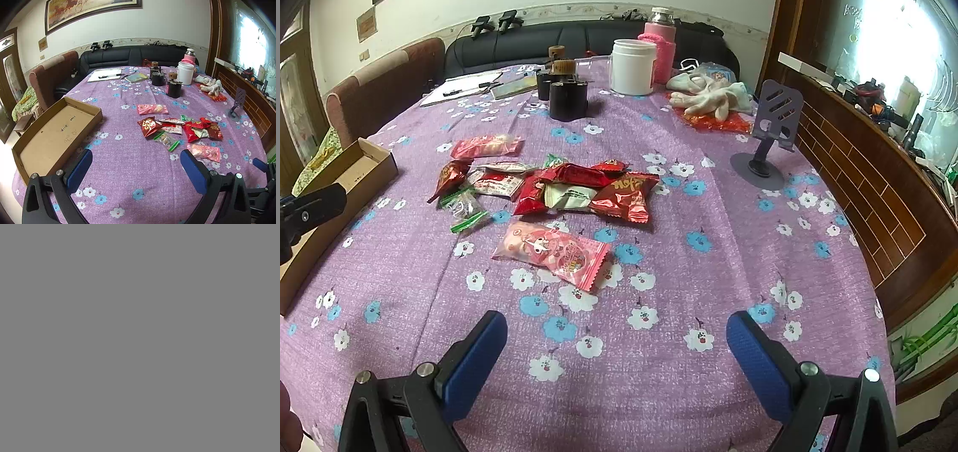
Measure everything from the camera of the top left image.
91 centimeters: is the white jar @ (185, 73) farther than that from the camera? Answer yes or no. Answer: No
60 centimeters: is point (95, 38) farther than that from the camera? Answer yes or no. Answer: Yes
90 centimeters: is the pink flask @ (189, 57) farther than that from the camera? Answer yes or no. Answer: No
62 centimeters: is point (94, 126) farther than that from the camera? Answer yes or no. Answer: No
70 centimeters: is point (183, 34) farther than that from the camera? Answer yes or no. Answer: Yes
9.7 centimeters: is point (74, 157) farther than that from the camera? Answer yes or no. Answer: Yes
